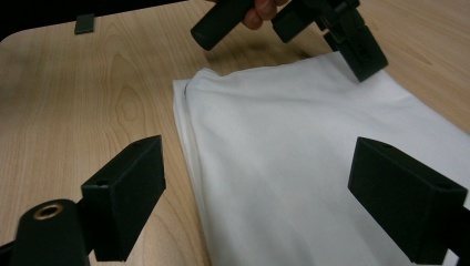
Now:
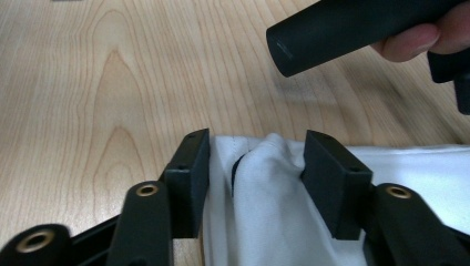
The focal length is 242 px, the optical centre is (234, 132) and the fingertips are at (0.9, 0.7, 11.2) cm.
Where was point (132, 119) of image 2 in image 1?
[132, 82]
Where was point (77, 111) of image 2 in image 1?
[101, 83]
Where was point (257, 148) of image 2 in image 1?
[194, 76]
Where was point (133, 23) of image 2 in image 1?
[126, 40]
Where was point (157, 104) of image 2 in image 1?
[146, 74]
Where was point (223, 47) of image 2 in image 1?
[181, 44]
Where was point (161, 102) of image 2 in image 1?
[147, 73]
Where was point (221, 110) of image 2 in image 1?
[181, 72]
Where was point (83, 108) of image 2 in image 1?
[104, 81]
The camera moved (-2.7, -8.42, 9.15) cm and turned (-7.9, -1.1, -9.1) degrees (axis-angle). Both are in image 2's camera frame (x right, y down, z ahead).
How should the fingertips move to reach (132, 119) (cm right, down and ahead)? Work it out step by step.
Match in image 1: (132, 82)
Lens distortion: small
Without the rotation = (132, 82) rotated by (7.9, 1.1, 9.1) degrees = (145, 31)
Parallax in y = 31 - 119 = -88 px
Pixels from centre = 31 - 132 = -101 px
Depth = (focal length × move down - pixels from centre × move ahead) / parallax = (242 × (-8.42) - (-101) × 9.15) / (-88) = (-2037.64 - (-924.15)) / (-88) = -1113.49 / (-88) = 12.7 cm
Right of the camera = (x - centre x) × depth / focal length = (132 - 234) × 12.7 / 242 = -5.4 cm
Down from the camera = (y - centre y) × depth / focal length = (119 - 132) × 12.7 / 242 = -0.7 cm
From the fingertips = (right, down, depth) - fingertips = (-5.4, -0.7, 12.7) - (0.9, 0.7, 11.2) = (-6.3, -1.4, 1.5) cm
Is that point where the fingertips would close? no
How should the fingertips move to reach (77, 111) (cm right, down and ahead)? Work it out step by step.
Match in image 1: (101, 83)
Lens distortion: small
Without the rotation = (101, 83) rotated by (7.9, 1.1, 9.1) degrees = (114, 27)
Parallax in y = 27 - 111 = -84 px
Pixels from centre = 27 - 132 = -105 px
Depth = (focal length × move down - pixels from centre × move ahead) / parallax = (242 × (-8.42) - (-105) × 9.15) / (-84) = (-2037.64 - (-960.75)) / (-84) = -1076.89 / (-84) = 12.8 cm
Right of the camera ≈ -8.4 cm
Down from the camera ≈ -1.2 cm
From the fingertips = (right, down, depth) - fingertips = (-8.4, -1.2, 12.8) - (0.9, 0.7, 11.2) = (-9.3, -1.9, 1.6) cm
Is that point where the fingertips would close? no
